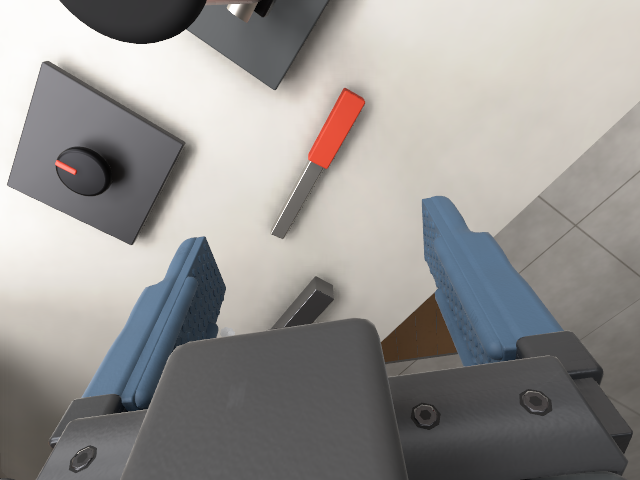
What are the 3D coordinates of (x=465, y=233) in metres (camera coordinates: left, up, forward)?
(-0.046, 0.002, 0.121)

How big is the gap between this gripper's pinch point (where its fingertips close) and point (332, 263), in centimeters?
34.5

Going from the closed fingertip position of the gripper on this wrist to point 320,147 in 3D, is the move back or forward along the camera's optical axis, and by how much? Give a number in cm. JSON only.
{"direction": "forward", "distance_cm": 24.2}

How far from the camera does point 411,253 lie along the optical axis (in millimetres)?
496

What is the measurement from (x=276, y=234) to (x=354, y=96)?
18.0 cm

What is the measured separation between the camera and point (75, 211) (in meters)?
0.433

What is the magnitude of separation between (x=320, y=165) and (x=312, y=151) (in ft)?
0.057

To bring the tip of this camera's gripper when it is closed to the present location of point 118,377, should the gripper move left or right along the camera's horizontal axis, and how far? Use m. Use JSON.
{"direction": "left", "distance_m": 0.050}

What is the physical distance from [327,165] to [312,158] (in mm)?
18

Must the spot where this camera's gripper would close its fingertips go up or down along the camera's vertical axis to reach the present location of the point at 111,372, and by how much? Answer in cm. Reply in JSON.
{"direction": "down", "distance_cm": 3.1}

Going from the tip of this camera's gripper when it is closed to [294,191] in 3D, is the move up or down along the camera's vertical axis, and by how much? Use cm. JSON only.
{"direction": "up", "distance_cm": 5.7}

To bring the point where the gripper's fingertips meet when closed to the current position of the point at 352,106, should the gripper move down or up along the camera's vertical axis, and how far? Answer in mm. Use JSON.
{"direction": "up", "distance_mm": 134}

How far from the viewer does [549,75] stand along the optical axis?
1.262 feet

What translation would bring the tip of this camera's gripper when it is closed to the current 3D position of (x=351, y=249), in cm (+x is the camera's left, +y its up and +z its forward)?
(-4.1, -1.0, 33.2)

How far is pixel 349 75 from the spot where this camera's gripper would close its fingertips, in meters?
0.279

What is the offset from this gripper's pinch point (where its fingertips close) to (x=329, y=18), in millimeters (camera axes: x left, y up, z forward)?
(-10, 207, 196)

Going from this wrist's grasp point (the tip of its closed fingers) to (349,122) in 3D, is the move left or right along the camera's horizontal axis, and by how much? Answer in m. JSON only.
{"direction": "right", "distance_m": 0.031}

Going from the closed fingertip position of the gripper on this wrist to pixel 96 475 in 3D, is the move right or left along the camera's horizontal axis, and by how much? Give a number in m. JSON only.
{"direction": "left", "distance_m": 0.037}

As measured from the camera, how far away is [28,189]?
0.418 meters

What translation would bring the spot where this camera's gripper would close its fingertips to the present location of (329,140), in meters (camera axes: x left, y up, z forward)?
(-0.011, 0.105, 0.239)
